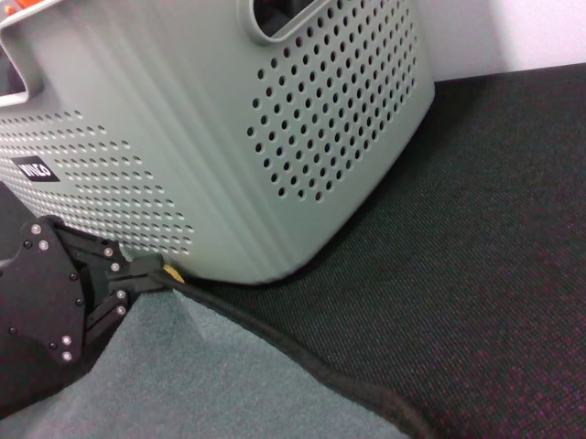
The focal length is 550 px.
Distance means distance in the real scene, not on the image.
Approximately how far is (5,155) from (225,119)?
0.680 ft

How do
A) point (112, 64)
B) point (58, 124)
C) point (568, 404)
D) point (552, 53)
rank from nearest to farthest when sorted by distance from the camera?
1. point (568, 404)
2. point (112, 64)
3. point (58, 124)
4. point (552, 53)

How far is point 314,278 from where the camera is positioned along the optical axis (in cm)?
32.9

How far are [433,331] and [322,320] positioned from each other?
0.203 ft

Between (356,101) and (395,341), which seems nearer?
(395,341)

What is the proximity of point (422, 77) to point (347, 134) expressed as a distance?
0.102 meters

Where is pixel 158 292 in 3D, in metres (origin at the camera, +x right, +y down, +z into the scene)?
(-0.096, 0.049, 0.381)

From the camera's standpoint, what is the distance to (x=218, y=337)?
320mm

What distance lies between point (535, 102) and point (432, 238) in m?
0.143

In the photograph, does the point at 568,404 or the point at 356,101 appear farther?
the point at 356,101

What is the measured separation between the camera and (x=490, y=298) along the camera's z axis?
264 mm

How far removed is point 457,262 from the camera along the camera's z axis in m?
0.292

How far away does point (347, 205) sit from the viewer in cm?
34.7

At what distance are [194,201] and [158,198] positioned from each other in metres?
0.026

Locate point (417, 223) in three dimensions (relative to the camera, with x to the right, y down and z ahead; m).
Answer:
(0.070, 0.002, 0.331)

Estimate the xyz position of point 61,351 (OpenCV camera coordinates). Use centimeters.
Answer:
(-14.4, 7.9, 34.0)

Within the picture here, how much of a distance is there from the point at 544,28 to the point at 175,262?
0.303 m

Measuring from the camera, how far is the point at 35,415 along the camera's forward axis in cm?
33.6

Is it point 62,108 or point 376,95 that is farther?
point 376,95

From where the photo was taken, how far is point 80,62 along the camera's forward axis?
0.257 m

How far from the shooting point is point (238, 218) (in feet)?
0.994

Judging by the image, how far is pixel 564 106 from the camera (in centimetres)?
36.6

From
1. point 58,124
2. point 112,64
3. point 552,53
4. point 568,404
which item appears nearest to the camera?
point 568,404
